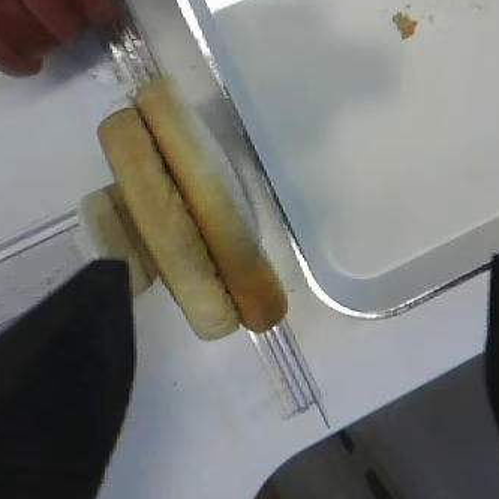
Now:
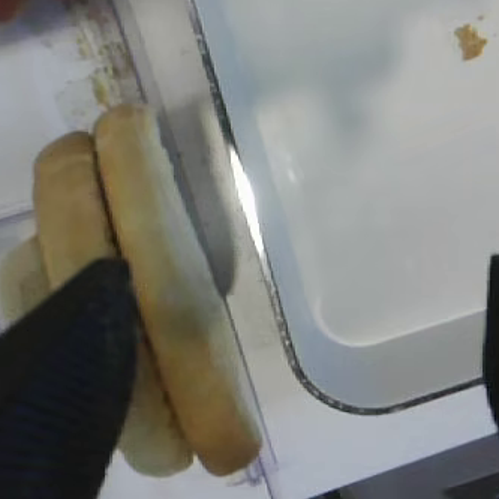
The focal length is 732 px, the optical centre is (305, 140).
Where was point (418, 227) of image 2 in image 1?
[395, 174]
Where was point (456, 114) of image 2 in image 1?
[406, 81]
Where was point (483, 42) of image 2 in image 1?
[414, 23]
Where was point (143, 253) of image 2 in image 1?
[178, 152]
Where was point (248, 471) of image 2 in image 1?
[296, 399]
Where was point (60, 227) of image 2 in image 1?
[122, 151]
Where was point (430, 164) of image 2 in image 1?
[394, 123]
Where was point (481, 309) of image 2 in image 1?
[460, 235]
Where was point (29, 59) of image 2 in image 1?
[81, 88]
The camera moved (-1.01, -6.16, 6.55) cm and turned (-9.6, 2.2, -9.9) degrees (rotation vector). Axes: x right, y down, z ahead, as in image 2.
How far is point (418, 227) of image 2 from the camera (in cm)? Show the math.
Match in image 1: (395, 174)
Lens distortion: small
Corrected for the turn = (395, 174) rotated by (9.6, -2.2, 9.9) degrees = (370, 64)
Parallax in y = 64 - 227 = -163 px
Pixels from centre = 64 - 140 = -76 px
Depth = (focal length * move down - pixels from centre * move ahead) / parallax = (732 * (-6.16) - (-76) * 6.55) / (-163) = (-4509.12 - (-497.8)) / (-163) = -4011.32 / (-163) = 24.6 cm
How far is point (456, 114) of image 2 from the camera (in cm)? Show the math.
Match in image 1: (406, 81)
Lens distortion: small
Corrected for the turn = (406, 81) rotated by (9.6, -2.2, 9.9) degrees = (399, -28)
Parallax in y = -28 - 114 = -142 px
Pixels from centre = -28 - 140 = -168 px
Depth = (focal length * move down - pixels from centre * move ahead) / parallax = (732 * (-6.16) - (-168) * 6.55) / (-142) = (-4509.12 - (-1100.4)) / (-142) = -3408.72 / (-142) = 24.0 cm
